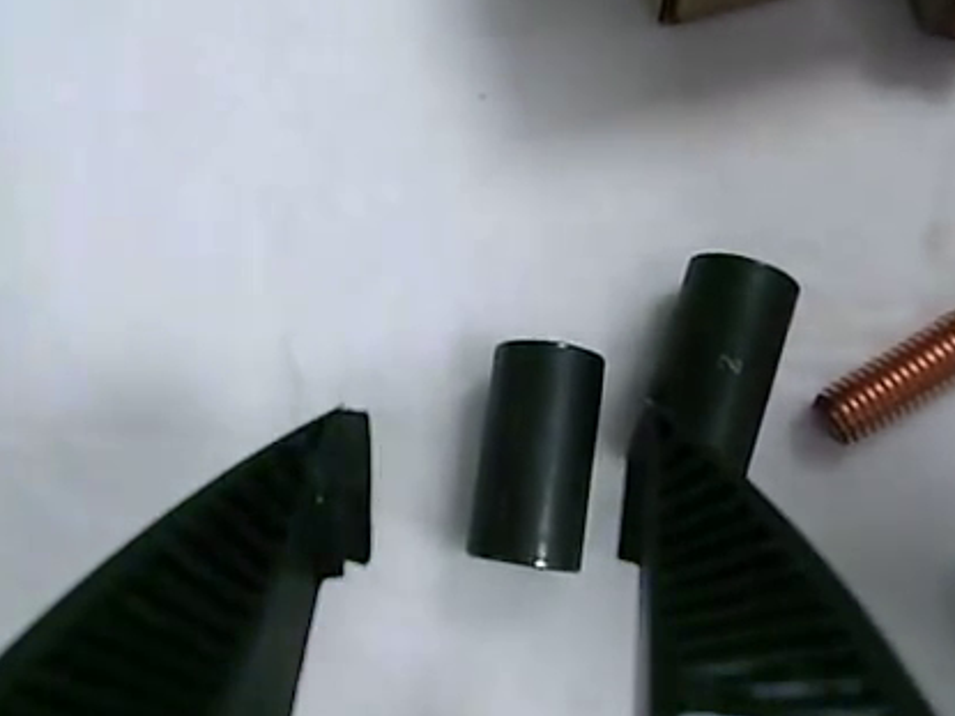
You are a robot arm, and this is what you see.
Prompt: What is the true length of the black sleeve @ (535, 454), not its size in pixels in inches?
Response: about 1.3 in

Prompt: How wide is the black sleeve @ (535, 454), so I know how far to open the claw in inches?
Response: about 0.7 in

